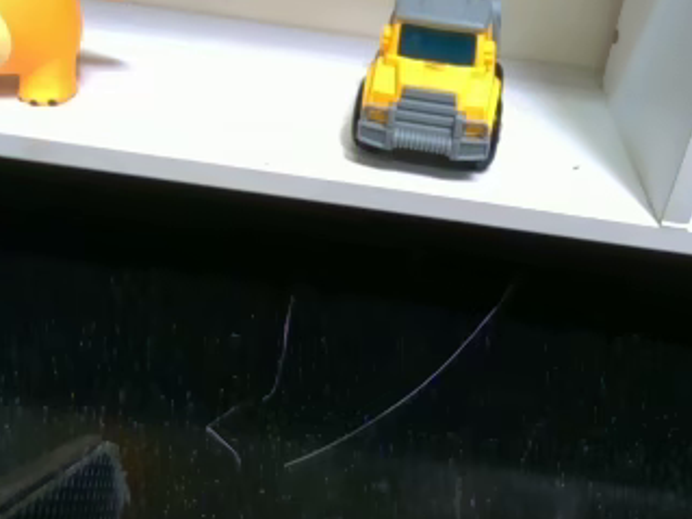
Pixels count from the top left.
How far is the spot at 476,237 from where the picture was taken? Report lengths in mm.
Around 453mm.
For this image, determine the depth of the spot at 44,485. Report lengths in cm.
Somewhere near 8.9cm.
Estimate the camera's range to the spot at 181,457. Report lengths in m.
0.290m or so.
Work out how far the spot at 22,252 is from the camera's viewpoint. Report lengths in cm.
Looks like 40.1cm.
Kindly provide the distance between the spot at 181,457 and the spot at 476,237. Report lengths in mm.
Estimated: 242mm.
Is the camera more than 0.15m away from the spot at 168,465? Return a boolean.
True
